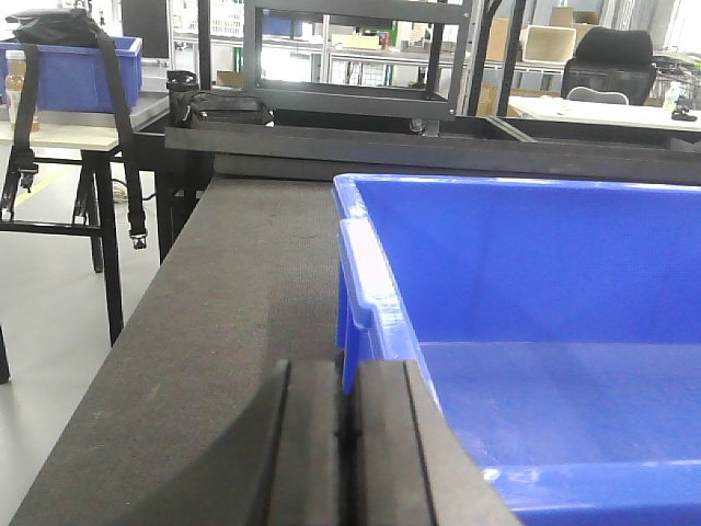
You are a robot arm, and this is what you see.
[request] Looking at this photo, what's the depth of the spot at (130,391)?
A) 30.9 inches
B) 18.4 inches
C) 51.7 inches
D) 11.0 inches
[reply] B) 18.4 inches
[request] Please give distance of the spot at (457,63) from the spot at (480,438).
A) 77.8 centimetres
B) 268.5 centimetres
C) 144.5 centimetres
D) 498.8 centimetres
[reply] C) 144.5 centimetres
